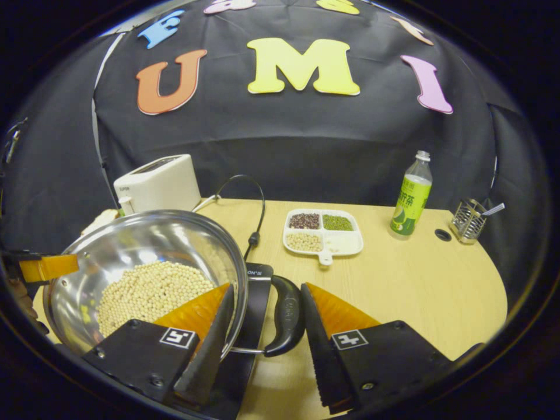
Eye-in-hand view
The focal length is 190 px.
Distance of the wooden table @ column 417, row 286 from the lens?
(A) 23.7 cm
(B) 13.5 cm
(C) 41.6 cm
(A)

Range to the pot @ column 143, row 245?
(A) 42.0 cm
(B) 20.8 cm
(B)

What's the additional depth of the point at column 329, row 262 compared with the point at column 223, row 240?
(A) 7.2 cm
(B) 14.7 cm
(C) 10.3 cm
(C)

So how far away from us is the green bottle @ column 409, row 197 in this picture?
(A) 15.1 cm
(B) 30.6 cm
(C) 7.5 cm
(B)

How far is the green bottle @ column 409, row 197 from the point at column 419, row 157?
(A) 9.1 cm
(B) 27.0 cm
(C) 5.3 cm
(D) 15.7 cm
(A)

